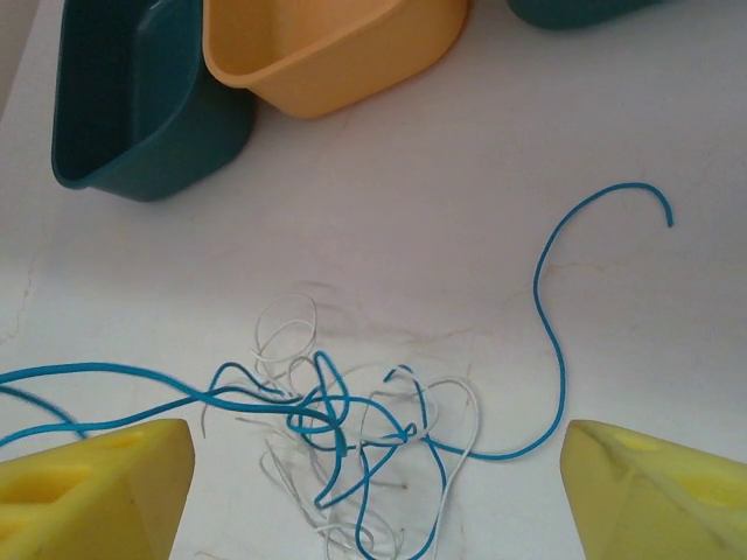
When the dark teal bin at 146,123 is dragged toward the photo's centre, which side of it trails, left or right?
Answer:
Left.
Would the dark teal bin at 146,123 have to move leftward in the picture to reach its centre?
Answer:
No.
